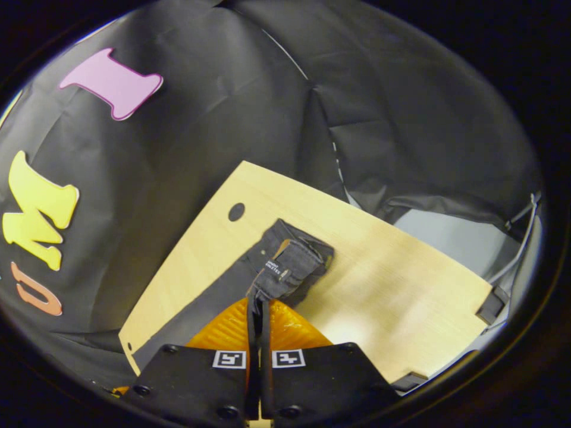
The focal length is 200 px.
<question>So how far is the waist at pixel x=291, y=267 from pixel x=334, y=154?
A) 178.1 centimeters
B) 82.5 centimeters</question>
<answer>B</answer>
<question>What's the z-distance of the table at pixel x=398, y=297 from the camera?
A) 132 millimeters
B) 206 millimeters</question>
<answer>B</answer>
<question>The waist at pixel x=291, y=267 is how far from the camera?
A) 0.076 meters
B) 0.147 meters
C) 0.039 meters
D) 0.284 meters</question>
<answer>B</answer>
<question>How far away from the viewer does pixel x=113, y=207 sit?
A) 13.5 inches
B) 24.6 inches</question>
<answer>A</answer>
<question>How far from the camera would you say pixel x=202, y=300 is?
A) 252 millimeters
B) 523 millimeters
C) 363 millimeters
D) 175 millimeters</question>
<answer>C</answer>
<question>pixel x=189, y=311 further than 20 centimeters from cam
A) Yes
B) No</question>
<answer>A</answer>
